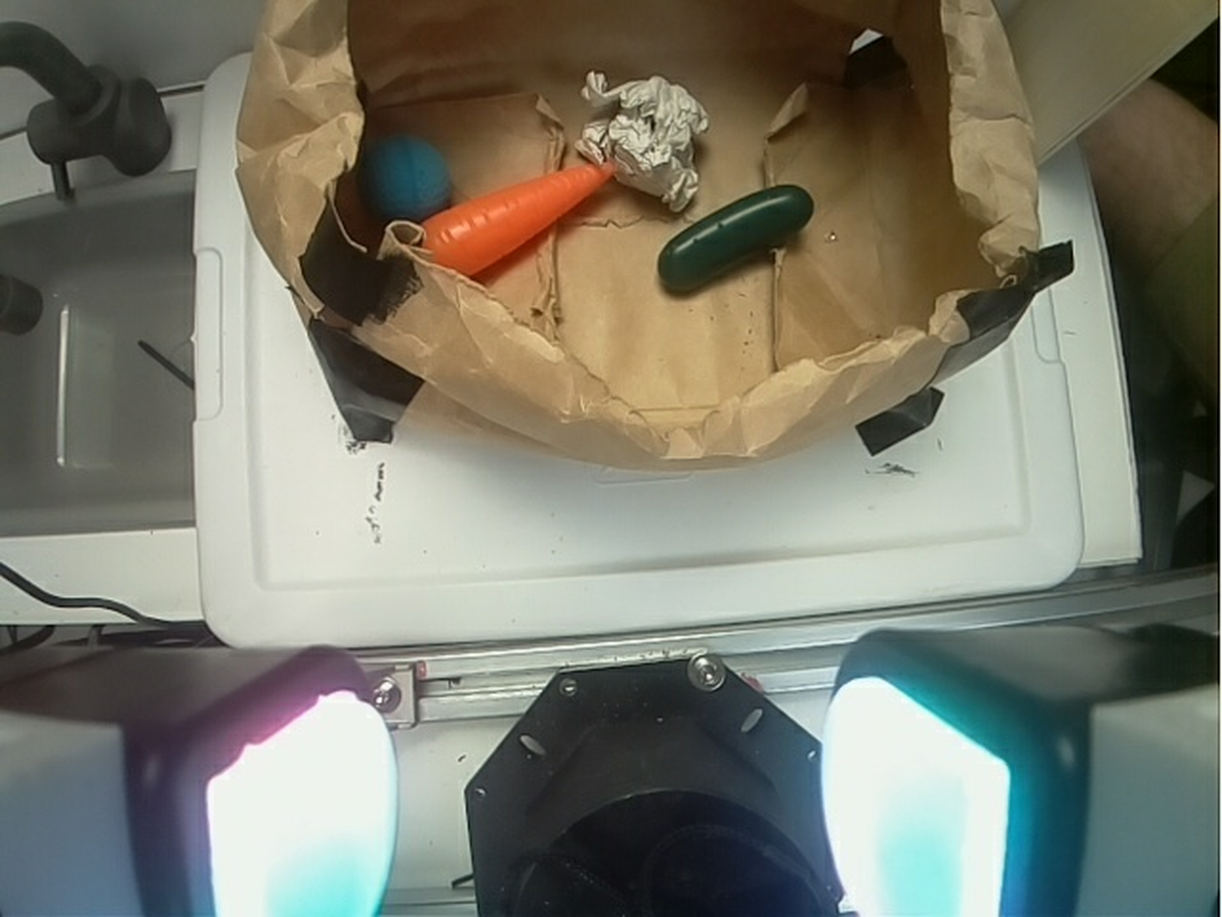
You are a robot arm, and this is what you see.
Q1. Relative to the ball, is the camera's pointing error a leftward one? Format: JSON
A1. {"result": "no"}

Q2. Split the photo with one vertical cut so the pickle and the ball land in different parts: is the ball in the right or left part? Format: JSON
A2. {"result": "left"}

